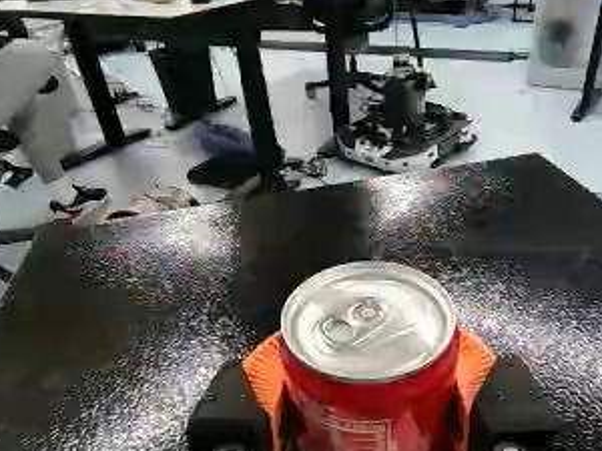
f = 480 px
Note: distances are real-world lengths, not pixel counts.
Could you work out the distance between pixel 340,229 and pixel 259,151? Roughly 191.7cm.
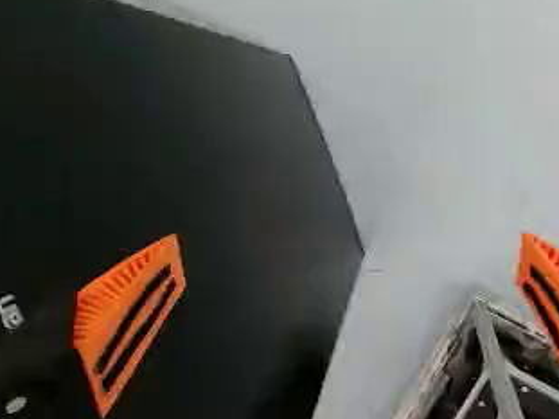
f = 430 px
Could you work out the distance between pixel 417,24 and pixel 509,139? Roughly 29.8cm.
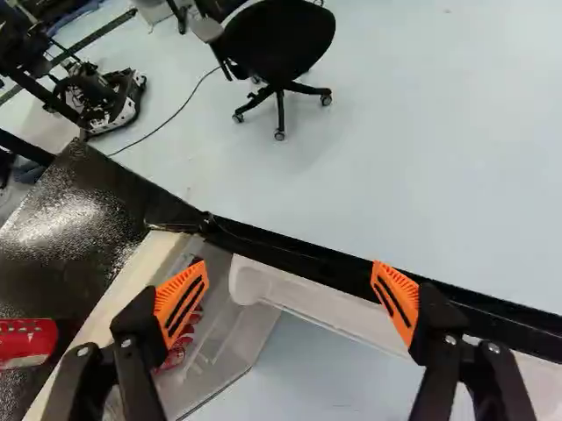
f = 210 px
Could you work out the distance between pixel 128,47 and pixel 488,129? Roughly 354.1cm.
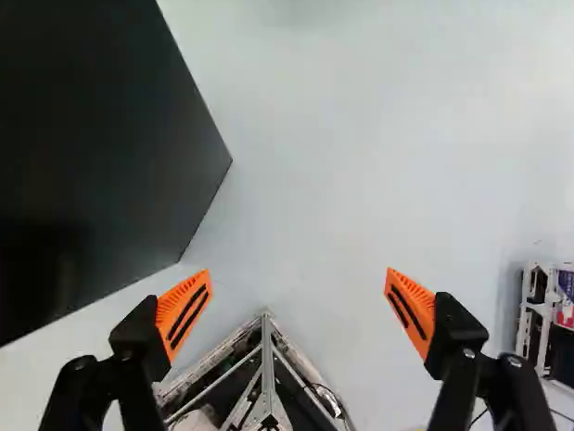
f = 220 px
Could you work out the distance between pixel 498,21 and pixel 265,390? Roughly 190.0cm.
